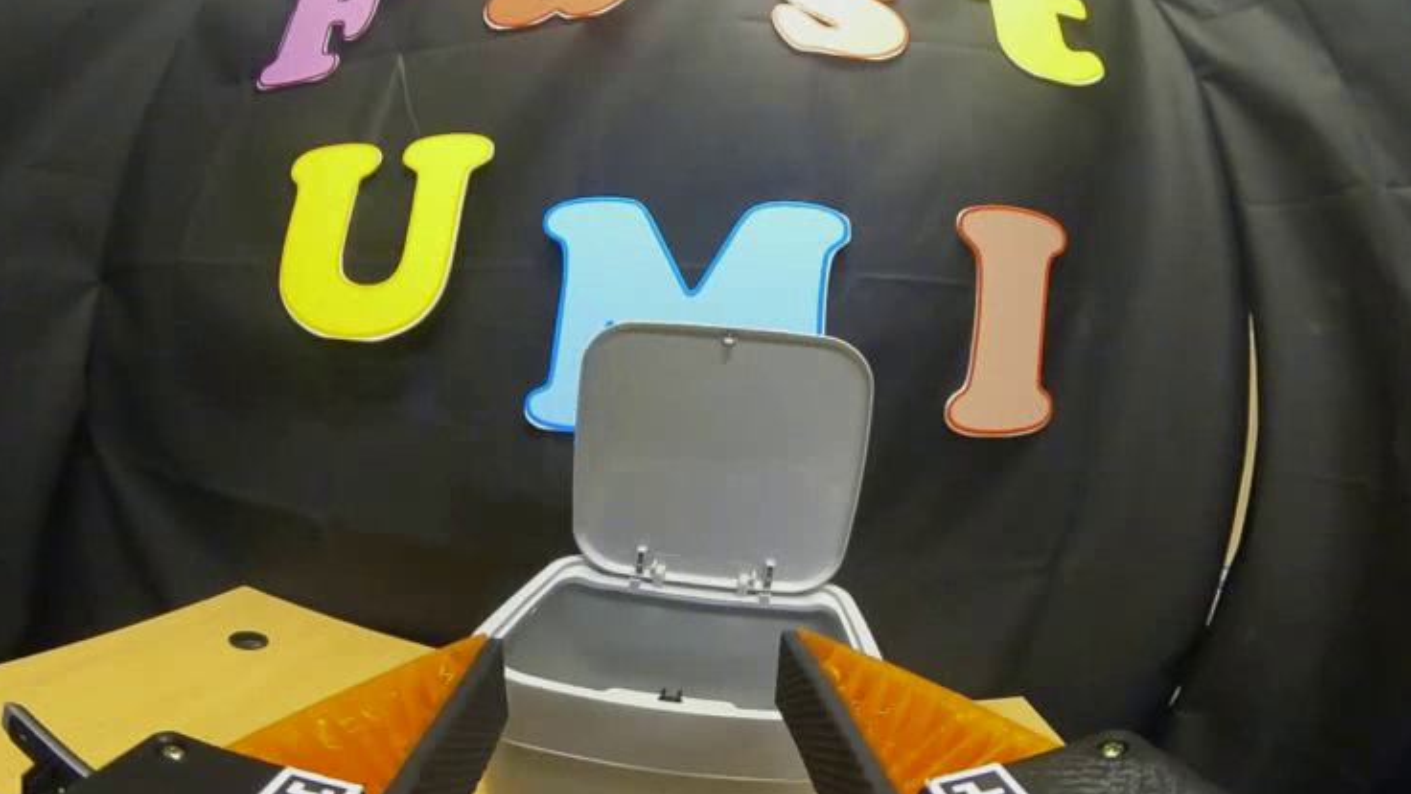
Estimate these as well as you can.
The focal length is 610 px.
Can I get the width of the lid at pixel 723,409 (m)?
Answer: Maybe 0.194 m.
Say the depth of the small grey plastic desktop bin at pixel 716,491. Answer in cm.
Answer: Maybe 40.3 cm.
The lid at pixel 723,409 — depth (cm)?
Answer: Somewhere near 39.3 cm.
